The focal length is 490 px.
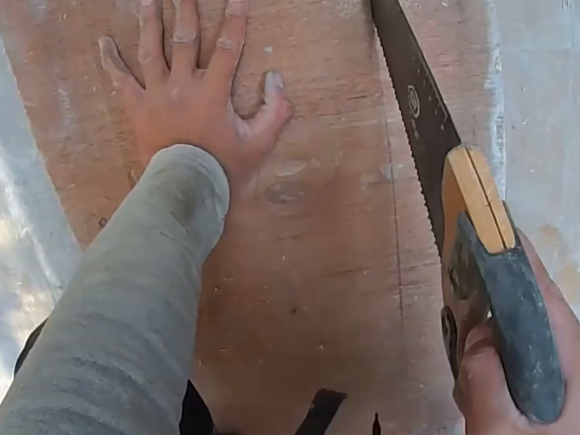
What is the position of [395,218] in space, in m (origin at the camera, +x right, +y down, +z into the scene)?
(0.095, 0.000, 0.433)

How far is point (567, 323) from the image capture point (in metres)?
0.199

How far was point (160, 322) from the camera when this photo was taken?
23.8cm

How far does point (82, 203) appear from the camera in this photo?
0.417 meters

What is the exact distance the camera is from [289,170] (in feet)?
1.339

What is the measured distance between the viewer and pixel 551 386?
183mm

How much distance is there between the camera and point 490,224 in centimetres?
21.6

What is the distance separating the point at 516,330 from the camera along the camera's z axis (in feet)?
0.637

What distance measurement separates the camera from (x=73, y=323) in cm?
20.7

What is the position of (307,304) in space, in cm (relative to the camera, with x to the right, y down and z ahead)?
(1.8, 8.5, 47.5)

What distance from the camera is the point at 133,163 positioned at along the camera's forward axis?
405mm

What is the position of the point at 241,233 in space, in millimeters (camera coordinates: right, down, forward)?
(-43, 15, 439)
